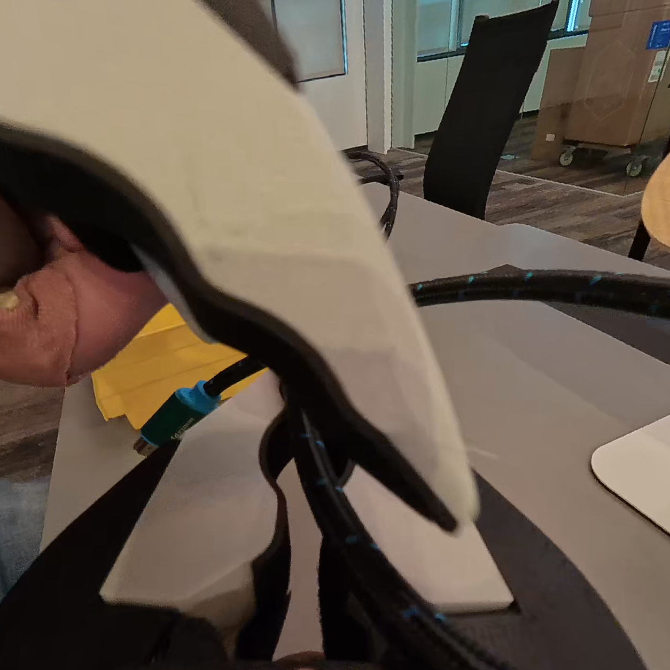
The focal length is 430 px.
The point at <511, 359> sits 46.4 cm from the camera.
The point at <21, 246> lies at roughly 8.3 cm from the camera.
Measured in 3D, the distance from the point at <378, 582> to the point at <239, 463> is 3.6 cm.
In the real scene, the point at <68, 476> and the point at <21, 246> are separated by 35.9 cm, point to point.
